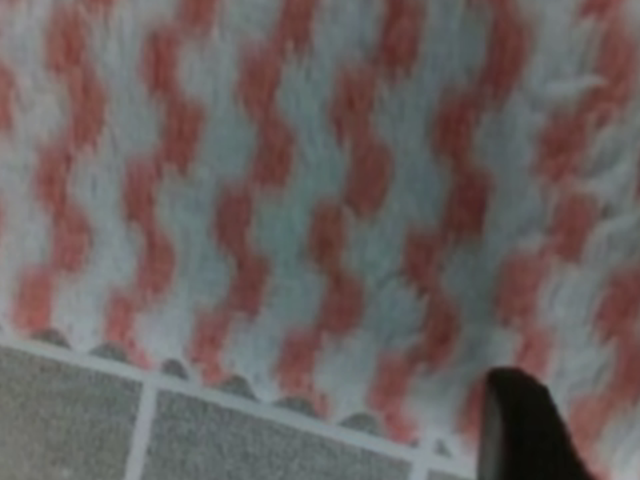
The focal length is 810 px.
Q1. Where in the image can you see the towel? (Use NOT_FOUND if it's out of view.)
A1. (288, 140)

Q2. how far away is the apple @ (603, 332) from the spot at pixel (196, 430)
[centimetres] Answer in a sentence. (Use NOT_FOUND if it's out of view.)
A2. NOT_FOUND

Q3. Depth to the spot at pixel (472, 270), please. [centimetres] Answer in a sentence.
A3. In this image, the depth of the spot at pixel (472, 270) is roughly 12.9 cm.

